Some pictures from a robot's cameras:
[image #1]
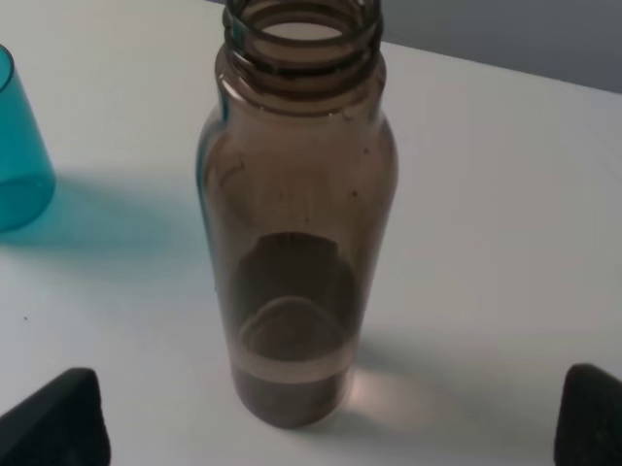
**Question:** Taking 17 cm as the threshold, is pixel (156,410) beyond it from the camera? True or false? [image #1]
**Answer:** True

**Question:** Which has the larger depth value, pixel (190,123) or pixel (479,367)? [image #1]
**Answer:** Pixel (190,123)

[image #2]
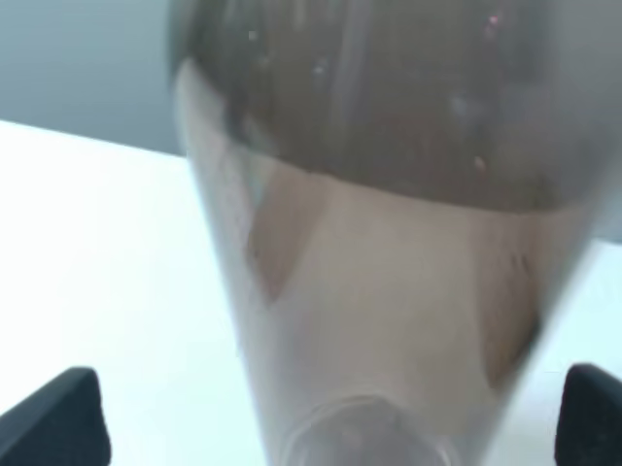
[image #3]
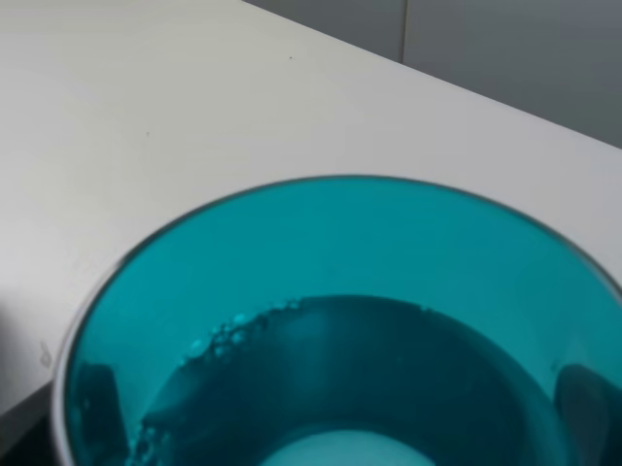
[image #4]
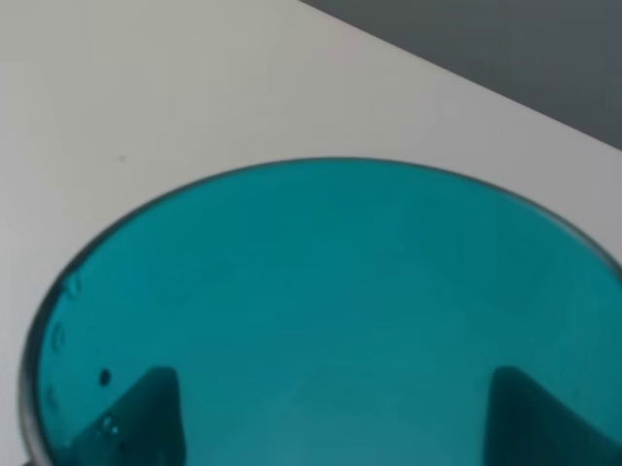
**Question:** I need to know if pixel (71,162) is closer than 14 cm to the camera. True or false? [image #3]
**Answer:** False

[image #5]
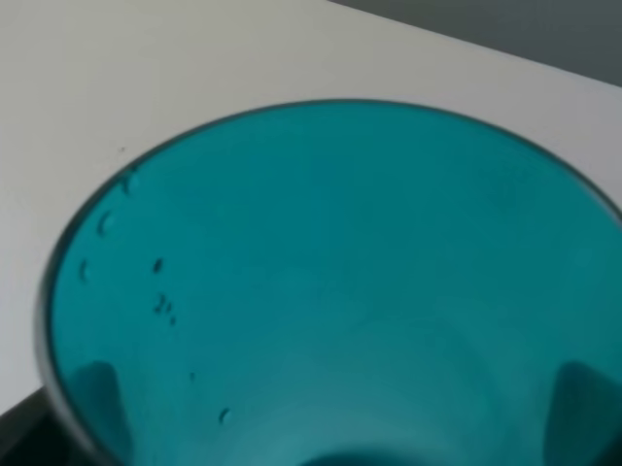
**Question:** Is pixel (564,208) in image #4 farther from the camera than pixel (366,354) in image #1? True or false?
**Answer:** False

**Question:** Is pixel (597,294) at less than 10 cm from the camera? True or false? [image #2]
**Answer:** False

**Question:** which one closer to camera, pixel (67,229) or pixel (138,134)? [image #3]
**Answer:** Pixel (67,229)

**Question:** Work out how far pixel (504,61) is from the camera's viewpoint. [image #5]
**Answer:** ~26.8 cm

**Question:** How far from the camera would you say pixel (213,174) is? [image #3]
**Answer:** ~25.5 cm

